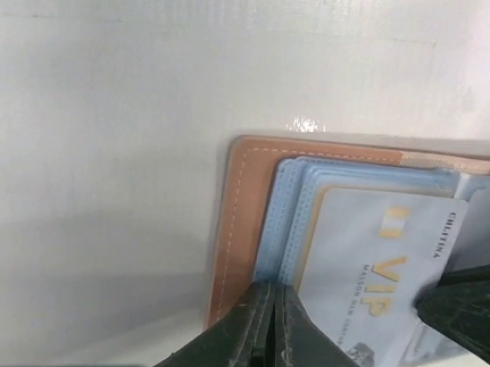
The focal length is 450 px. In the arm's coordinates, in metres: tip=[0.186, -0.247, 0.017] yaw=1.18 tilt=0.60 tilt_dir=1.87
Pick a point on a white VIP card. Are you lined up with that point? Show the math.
White VIP card: at (375, 265)
Spot straight below the gripper: (264, 276)
Offset right in the image ≈ 0.037 m
Offset up in the image ≈ 0.002 m
Image right, in the arm's axes = (cos(yaw), sin(yaw)) = (cos(1.18), sin(1.18)) = (0.381, 0.925)
Image up, in the arm's axes = (-sin(yaw), cos(yaw)) = (-0.925, 0.381)
Move = offset right × image right + offset up × image up = 0.037 × (0.381, 0.925) + 0.002 × (-0.925, 0.381) = (0.012, 0.035) m
Goal = tip + move = (0.186, -0.247) + (0.012, 0.035) = (0.198, -0.212) m
Length of the move = √(0.012² + 0.035²) = 0.037 m
Lined up (within 0.02 m)? 0.037 ≥ 0.02, so no
